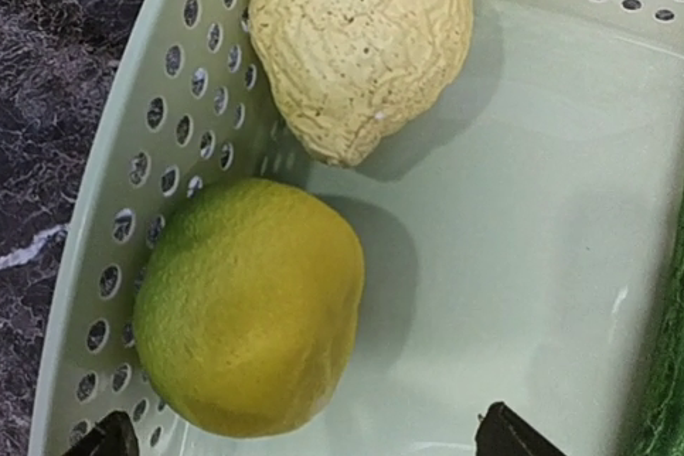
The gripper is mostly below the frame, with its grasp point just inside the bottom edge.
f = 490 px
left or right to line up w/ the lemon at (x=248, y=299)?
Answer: Left.
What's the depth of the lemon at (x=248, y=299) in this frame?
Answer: About 4.1 inches.
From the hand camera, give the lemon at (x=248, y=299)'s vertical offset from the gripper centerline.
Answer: Up: 0.8 inches.
